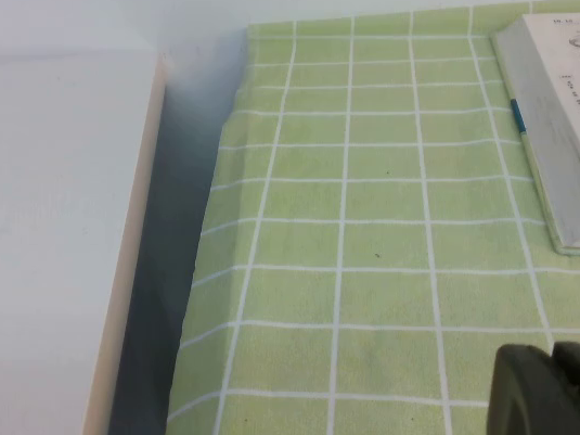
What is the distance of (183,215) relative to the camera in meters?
0.708

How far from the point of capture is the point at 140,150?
0.477 m

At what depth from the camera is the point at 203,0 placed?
22.13 inches

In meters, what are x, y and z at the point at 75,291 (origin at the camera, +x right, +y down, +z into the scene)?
(-0.121, 0.041, 0.368)

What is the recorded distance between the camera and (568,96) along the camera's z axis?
0.438 m

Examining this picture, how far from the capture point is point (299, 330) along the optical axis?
0.322 meters

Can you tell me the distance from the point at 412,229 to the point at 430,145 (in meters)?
0.090

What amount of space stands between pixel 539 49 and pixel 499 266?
22.4 cm

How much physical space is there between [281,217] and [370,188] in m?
0.061

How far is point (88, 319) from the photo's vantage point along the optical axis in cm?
35.2

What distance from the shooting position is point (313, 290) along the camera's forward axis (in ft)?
1.124

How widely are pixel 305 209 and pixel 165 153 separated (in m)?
0.304

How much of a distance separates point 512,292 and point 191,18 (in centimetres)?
37.6

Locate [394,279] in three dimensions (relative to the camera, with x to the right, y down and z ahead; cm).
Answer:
(5.5, 3.3, 34.5)

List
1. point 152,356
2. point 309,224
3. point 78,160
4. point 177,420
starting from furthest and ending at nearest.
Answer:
point 152,356
point 78,160
point 309,224
point 177,420

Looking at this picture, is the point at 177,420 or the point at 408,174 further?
the point at 408,174

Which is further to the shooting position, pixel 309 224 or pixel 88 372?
pixel 309 224

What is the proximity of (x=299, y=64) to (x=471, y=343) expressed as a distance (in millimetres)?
313

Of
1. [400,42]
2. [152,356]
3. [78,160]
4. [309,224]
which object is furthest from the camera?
[152,356]

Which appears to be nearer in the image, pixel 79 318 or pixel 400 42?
pixel 79 318

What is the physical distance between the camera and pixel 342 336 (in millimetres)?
317

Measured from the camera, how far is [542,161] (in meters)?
0.403

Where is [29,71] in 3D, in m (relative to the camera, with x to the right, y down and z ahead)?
(-0.229, -0.129, 0.582)
